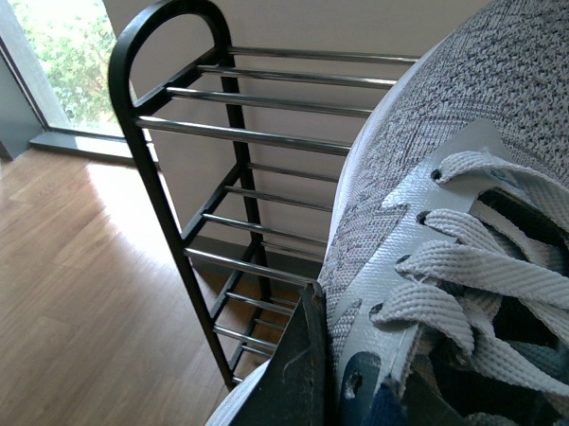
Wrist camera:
How far is the point at (482, 234) from me, looking through this camera? In millimeters, please. 81
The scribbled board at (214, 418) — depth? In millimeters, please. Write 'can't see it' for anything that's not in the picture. can't see it
Locate the sneaker with one point. Write 'can't see it' for anything that's not in the picture. (460, 141)
